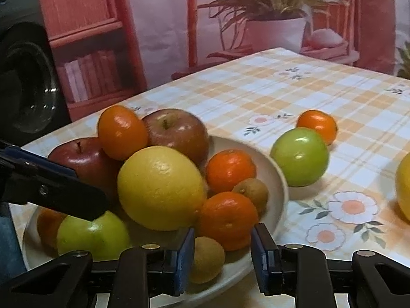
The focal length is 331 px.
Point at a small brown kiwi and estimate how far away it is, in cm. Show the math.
Location: (207, 259)
Edges: (205, 284), (211, 238)
Apparent size = √((211 - 205)² + (284 - 238)²) = 46 px
Actual size ≈ 2.5 cm
Distance = focal length · actual size / apparent size = 331 · 2.5 / 46 = 18.0 cm
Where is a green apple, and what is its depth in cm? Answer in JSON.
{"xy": [299, 156], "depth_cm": 24.2}
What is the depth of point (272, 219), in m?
0.20
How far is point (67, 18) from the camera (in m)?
0.63
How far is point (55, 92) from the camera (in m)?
1.10
